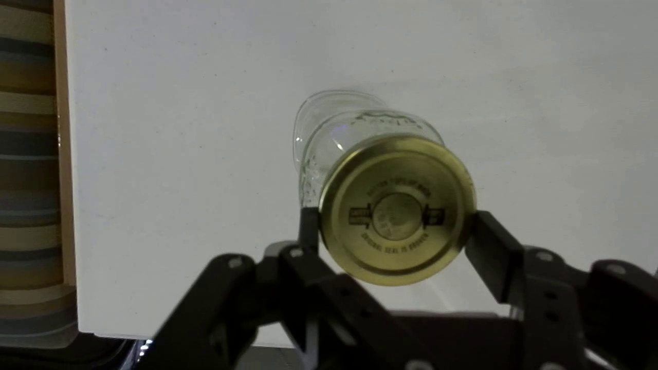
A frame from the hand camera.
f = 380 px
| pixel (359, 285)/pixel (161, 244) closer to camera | pixel (359, 285) |
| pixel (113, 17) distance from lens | 28.4 centimetres |
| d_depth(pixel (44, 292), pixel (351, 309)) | 31.3 centimetres |
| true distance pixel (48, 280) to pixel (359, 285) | 43.3 centimetres |
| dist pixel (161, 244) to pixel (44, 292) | 16.9 centimetres |
